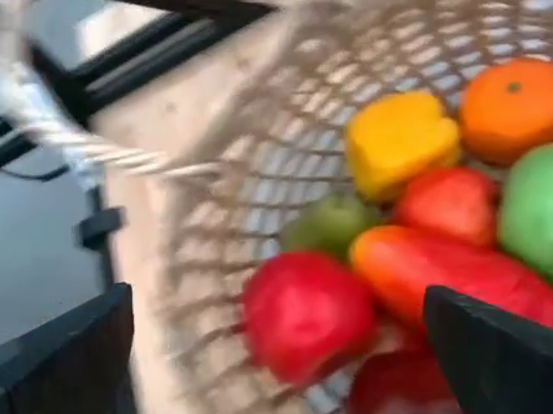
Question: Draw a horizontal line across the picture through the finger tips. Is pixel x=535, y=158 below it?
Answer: no

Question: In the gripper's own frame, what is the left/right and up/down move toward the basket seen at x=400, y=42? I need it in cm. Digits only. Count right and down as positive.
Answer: [10, -8]

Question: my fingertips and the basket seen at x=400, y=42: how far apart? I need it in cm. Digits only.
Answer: 25

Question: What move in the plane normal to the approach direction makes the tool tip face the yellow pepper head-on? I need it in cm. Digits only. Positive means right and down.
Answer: [10, -1]

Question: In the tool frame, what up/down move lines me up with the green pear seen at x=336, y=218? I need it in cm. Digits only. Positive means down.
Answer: 3

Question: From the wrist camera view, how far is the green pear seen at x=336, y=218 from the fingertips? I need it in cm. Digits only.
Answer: 17

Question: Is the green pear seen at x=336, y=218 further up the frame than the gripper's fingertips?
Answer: yes

